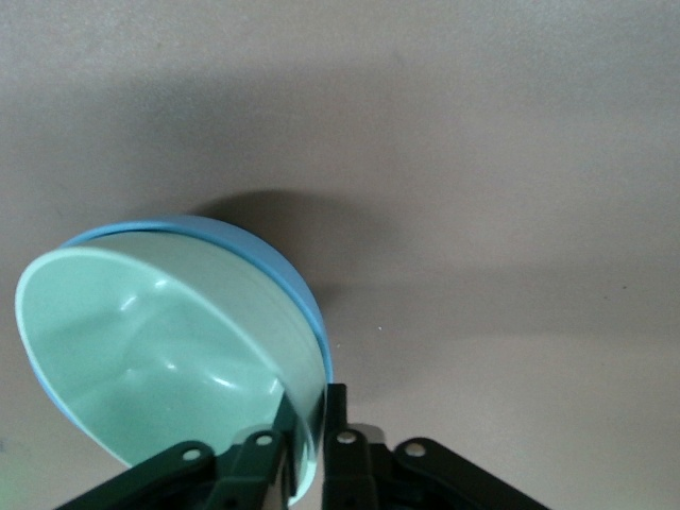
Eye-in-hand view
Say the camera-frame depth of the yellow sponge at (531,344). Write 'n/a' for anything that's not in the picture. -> n/a
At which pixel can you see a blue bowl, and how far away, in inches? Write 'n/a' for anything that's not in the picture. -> (270,266), 6.0 inches
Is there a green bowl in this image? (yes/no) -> Yes
